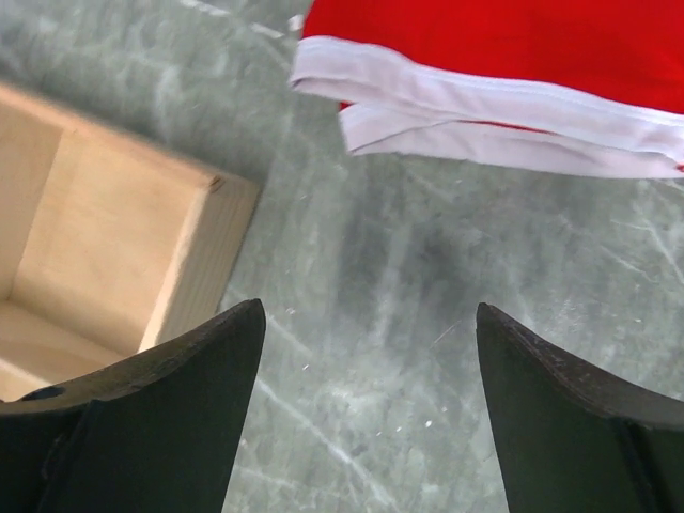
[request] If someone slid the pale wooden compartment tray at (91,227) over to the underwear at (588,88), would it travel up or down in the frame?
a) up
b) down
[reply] a
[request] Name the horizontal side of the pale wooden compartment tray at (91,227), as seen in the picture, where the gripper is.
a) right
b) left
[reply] a
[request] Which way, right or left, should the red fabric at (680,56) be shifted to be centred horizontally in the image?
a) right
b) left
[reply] b
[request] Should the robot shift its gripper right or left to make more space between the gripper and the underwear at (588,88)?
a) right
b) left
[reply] b
